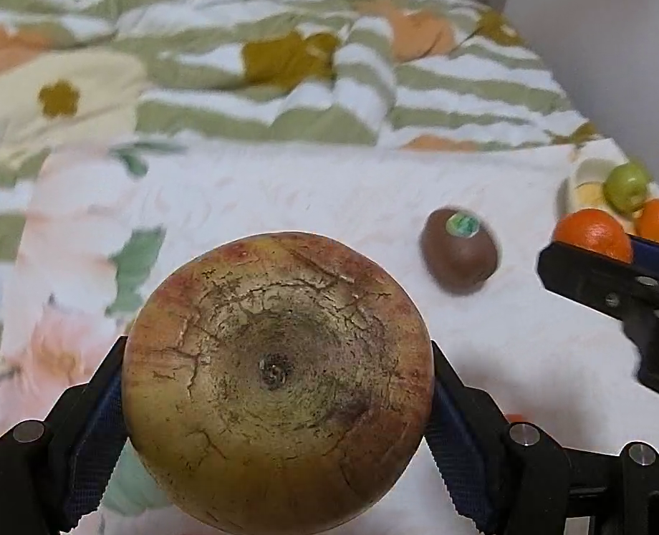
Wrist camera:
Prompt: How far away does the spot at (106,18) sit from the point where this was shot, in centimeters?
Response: 66.1cm.

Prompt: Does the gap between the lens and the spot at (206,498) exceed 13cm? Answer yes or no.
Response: No.

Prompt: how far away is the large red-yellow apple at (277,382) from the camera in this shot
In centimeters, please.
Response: 7.5cm.

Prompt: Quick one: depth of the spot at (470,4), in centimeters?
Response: 107.7cm.

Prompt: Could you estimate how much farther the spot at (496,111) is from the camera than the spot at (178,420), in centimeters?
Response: 72.1cm.

